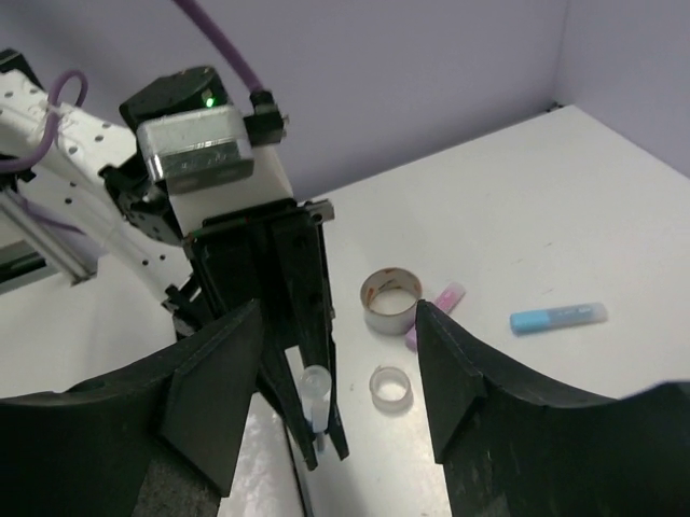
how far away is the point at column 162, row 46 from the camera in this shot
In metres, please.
around 0.601 metres
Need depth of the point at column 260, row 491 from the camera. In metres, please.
around 0.469 metres
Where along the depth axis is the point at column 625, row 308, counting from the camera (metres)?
around 0.537 metres
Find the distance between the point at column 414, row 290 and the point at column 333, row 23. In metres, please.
around 0.433 metres
